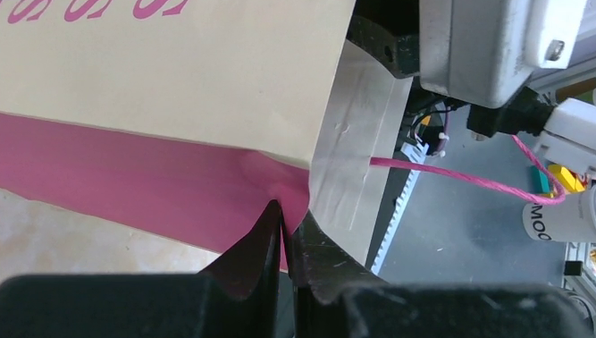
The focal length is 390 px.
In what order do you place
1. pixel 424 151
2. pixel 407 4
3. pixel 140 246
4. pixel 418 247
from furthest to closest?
1. pixel 424 151
2. pixel 418 247
3. pixel 140 246
4. pixel 407 4

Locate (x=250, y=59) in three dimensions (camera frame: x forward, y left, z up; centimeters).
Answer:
(10.3, 1.3, 3.0)

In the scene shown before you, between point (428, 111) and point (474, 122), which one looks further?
point (428, 111)

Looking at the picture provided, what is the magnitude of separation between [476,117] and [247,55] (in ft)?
0.235

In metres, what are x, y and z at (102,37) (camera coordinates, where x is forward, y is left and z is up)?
(0.120, 0.063, 0.042)

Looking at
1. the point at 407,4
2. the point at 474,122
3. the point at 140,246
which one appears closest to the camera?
the point at 474,122

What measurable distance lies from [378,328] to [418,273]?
0.498m

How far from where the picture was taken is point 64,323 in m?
0.031

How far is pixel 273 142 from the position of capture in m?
0.094

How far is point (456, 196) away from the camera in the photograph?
568 millimetres

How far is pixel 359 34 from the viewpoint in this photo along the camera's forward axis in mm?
181

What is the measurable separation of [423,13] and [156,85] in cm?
7.6

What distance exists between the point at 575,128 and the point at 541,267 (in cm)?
66.8

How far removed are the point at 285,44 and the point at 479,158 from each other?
0.596 metres

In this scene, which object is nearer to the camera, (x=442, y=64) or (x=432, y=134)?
(x=442, y=64)

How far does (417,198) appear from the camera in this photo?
1.707 ft

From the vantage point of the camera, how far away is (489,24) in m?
0.093

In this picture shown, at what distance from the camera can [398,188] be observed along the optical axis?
1.646 ft

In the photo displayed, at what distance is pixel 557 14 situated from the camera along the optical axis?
0.315 ft

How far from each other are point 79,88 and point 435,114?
54.0 centimetres

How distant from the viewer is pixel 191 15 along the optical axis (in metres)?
0.113

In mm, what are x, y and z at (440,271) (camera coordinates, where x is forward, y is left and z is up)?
(517, -187, -134)

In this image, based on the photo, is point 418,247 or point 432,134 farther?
point 432,134
